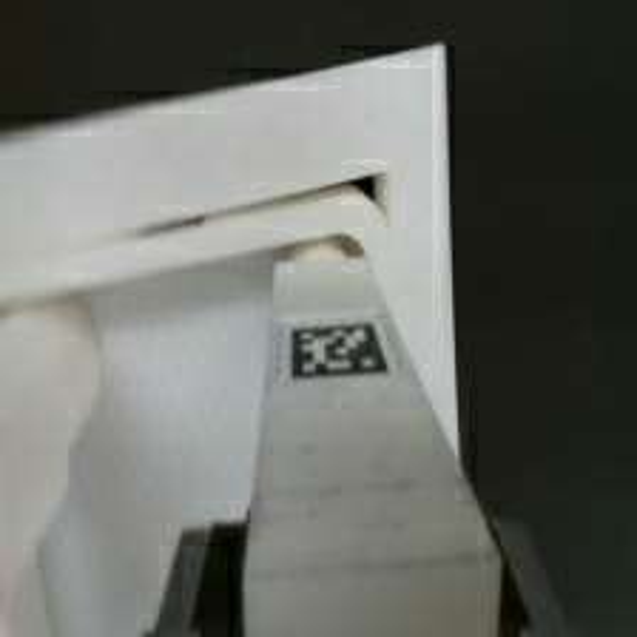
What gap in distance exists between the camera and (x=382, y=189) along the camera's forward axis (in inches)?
5.94

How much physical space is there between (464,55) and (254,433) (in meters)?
0.119

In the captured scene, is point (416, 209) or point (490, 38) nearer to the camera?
point (416, 209)

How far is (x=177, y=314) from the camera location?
0.178 m

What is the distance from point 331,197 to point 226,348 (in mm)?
60

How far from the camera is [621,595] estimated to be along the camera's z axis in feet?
0.704

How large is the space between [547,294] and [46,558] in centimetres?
21.9

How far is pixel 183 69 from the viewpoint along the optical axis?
16.6 centimetres

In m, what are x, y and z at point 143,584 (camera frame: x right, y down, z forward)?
(-0.077, 0.065, 0.193)

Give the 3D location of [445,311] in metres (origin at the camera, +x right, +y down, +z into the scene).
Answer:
(0.043, 0.000, 0.158)

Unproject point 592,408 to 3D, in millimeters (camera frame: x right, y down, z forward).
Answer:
(119, 24, 199)

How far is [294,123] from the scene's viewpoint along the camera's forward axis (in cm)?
14.5

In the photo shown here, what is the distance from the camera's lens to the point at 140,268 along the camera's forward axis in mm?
148

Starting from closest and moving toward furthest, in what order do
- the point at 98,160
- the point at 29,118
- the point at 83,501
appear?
the point at 98,160
the point at 29,118
the point at 83,501

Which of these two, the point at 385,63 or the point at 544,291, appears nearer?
the point at 385,63

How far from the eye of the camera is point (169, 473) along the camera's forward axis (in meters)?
0.187

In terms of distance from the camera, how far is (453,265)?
18.5cm

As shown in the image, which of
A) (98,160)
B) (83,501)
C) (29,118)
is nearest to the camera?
(98,160)

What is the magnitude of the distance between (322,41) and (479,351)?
0.317 feet

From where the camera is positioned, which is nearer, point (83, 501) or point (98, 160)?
point (98, 160)

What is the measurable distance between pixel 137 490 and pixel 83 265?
65 mm

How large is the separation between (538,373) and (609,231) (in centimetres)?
4.4

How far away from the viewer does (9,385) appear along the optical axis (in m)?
0.142
